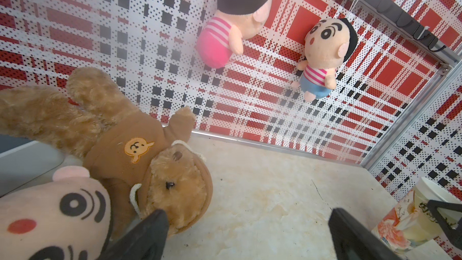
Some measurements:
Q1. how much further does the gripper need to advance to be level with the brown plush bear seen at column 148, row 159
A1. 145 millimeters

Q2. If I wanted my jaws lined up with the brown plush bear seen at column 148, row 159, how far would I slide sideways?
A2. 149 millimeters left

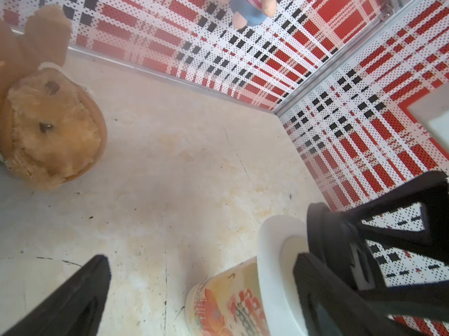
Q3. how much further does the gripper need to advance to be level with the leak-proof paper seen at column 272, row 252
A3. 58 millimeters

Q4. If I wanted my jaws lined up with the leak-proof paper seen at column 272, row 252, how far would I slide sideways?
A4. 59 millimeters right

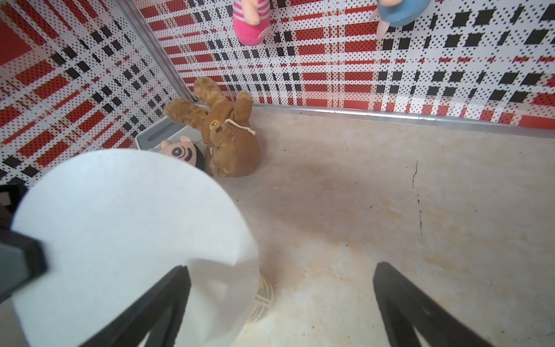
Q5. how much further does the gripper need to advance to be level with the paper seen at column 120, row 225
A5. 9 millimeters

Q6. If I wanted my jaws lined up with the cup seen at column 266, row 297, how far would I slide sideways?
A6. 20 millimeters left

